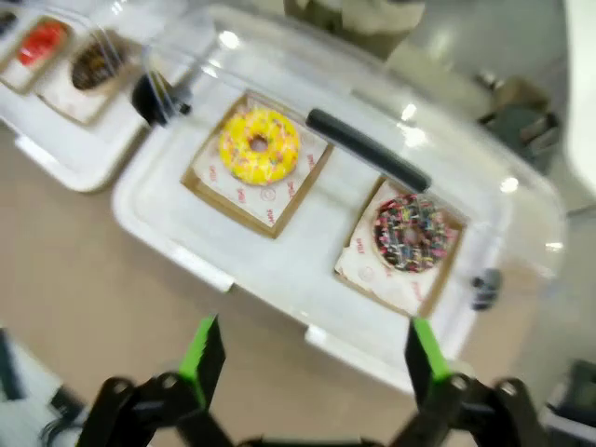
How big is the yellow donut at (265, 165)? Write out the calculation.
Actual size ≈ 9.3 cm
Opposite edges: (222, 159), (298, 134)
Apparent size = √((298 - 222)² + (159 - 134)²) = 80 px
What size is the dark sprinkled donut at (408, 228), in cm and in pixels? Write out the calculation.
Actual size ≈ 9.1 cm
Opposite edges: (398, 196), (422, 270)
Apparent size = √((422 - 398)² + (270 - 196)²) = 78 px
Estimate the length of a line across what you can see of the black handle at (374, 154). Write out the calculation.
Actual size ≈ 9.2 cm
Opposite edges: (309, 113), (427, 187)
Apparent size = √((427 - 309)² + (187 - 113)²) = 139 px
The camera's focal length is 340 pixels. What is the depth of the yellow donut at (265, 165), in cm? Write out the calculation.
Depth = focal length × actual size / apparent size = 340 × 9.3 / 80 = 39.5 cm
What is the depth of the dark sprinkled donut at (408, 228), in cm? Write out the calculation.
Depth = focal length × actual size / apparent size = 340 × 9.1 / 78 = 39.7 cm
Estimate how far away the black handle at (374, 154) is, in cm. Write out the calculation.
Depth = focal length × actual size / apparent size = 340 × 9.2 / 139 = 22.5 cm
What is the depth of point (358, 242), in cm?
39.8
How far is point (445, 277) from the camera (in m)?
0.383
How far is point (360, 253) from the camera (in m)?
0.397
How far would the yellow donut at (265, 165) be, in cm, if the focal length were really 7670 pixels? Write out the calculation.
Depth = focal length × actual size / apparent size = 7670 × 9.3 / 80 = 891.6 cm
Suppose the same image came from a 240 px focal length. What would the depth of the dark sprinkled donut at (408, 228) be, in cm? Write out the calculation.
Depth = focal length × actual size / apparent size = 240 × 9.1 / 78 = 28.0 cm
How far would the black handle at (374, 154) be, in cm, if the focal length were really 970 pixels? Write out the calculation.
Depth = focal length × actual size / apparent size = 970 × 9.2 / 139 = 64.2 cm
